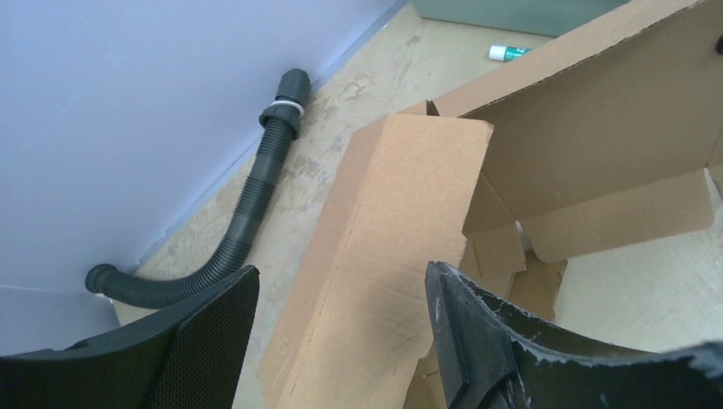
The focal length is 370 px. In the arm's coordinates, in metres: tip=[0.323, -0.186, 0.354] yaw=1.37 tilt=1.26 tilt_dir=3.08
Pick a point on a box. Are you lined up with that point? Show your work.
Box: at (601, 108)
Going straight down, the gripper lands at: (380, 284)
Error right in the image ≈ 0.140 m
Error up in the image ≈ 0.134 m
Image right, in the arm's axes = (cos(yaw), sin(yaw)) = (cos(1.37), sin(1.37)) = (0.199, 0.980)
Image up, in the arm's axes = (-sin(yaw), cos(yaw)) = (-0.980, 0.199)
Move = error right · image right + error up · image up = 0.140 · (0.199, 0.980) + 0.134 · (-0.980, 0.199) = (-0.103, 0.164) m
Goal = tip + move = (0.323, -0.186) + (-0.103, 0.164) = (0.220, -0.022) m
Distance to move = √((-0.103)² + 0.164²) = 0.194 m
Lined up (within 0.02 m)? 0.194 ≥ 0.02, so no
